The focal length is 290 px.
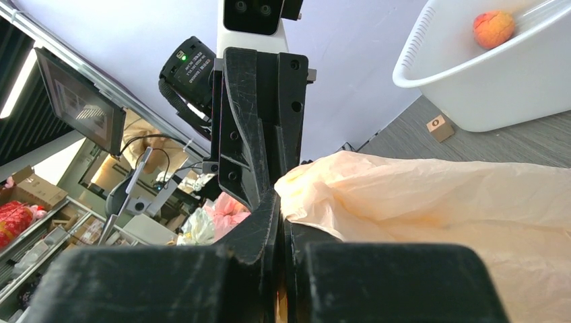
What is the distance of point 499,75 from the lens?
0.341 metres

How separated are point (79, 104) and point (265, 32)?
70.3 centimetres

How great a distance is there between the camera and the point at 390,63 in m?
0.714

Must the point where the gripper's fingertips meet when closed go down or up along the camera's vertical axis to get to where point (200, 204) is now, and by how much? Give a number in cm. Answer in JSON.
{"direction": "down", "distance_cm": 19.4}

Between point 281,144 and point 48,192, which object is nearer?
point 281,144

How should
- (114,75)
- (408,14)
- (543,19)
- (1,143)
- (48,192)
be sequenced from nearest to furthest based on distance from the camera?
(543,19) → (408,14) → (114,75) → (1,143) → (48,192)

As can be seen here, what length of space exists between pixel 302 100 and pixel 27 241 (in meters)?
4.710

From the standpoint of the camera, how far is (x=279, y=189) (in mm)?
134

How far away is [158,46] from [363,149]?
0.552m

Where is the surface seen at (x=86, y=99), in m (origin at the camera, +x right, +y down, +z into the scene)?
(-0.476, -0.149, 0.684)

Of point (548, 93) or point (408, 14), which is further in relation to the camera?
point (408, 14)

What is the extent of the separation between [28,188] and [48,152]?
52.2 centimetres

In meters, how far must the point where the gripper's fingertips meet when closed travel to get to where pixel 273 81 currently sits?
0.096

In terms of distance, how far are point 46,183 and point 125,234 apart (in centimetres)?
124.7

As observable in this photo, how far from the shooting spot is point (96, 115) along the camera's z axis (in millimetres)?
712

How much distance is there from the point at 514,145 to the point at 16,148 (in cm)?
451.0

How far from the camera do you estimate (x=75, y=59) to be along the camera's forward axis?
27.46 inches

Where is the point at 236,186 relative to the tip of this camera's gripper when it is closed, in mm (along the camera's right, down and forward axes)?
(-34, 0, 62)

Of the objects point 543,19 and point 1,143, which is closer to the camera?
point 543,19

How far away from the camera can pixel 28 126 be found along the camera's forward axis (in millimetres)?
3229

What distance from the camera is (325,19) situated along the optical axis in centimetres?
67.4

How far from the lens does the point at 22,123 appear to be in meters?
3.095

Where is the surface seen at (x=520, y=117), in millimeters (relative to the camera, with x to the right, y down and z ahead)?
(312, -60, 385)

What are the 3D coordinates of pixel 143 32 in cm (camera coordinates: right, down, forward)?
(-33.4, -30.2, 67.0)

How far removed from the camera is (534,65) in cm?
31.7

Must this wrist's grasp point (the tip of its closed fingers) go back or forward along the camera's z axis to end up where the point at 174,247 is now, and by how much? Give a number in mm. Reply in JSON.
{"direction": "back", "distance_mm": 115}

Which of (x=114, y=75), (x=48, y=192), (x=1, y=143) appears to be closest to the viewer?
(x=114, y=75)
